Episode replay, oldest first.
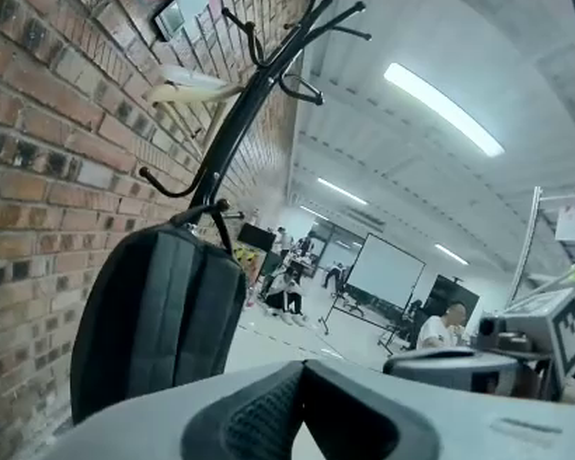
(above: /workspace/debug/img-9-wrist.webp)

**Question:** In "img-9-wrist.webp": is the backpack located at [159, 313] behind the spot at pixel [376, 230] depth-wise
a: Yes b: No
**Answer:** b

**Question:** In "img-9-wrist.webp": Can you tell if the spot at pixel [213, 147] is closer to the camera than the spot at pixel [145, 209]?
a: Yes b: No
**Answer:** a

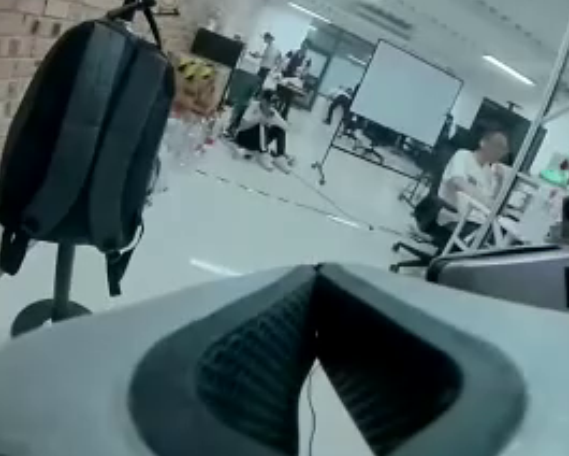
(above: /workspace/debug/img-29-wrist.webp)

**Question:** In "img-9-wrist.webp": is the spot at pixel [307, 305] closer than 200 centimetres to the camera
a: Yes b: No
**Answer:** b

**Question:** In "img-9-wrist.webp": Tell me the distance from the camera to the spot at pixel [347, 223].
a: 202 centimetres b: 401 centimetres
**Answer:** b

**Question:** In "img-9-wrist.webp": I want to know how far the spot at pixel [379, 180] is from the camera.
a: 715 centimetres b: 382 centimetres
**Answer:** b

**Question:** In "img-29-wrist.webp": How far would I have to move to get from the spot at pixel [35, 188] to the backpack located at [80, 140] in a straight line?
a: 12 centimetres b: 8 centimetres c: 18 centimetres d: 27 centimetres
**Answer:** a

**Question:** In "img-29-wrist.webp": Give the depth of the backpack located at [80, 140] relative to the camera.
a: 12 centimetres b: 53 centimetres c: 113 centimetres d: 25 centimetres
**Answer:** b

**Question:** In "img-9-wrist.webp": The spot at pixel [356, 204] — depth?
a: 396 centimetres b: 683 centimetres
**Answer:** a

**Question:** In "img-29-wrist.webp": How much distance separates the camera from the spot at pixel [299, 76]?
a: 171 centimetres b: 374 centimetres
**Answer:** b

